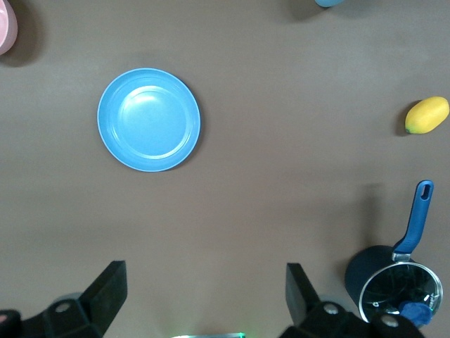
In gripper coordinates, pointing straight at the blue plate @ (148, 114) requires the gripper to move up.
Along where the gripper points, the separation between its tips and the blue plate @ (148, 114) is 399 mm.
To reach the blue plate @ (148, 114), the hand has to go left.
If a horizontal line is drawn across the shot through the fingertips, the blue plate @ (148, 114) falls above it.
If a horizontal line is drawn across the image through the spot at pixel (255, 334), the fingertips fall above it.
